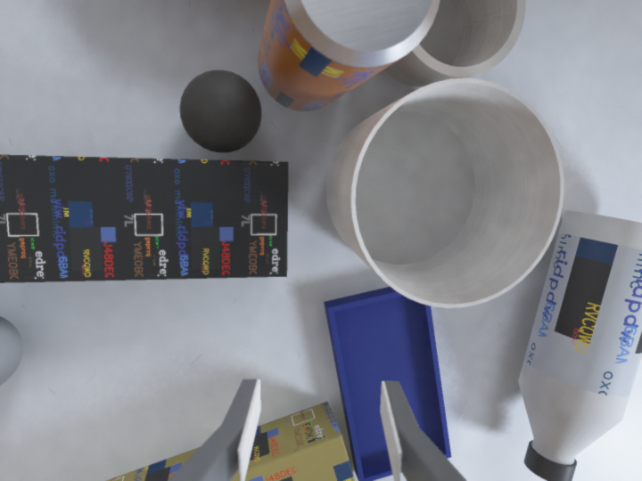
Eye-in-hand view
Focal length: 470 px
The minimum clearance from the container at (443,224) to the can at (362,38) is 1.6 cm.
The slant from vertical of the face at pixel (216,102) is 82°.
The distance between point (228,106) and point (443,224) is 15.6 cm.
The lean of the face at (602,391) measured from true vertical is 77°.
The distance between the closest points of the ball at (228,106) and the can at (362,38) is 0.8 cm.
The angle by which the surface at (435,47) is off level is 0°.
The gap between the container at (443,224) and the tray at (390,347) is 1.0 cm.
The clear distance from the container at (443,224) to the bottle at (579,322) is 5.0 cm.
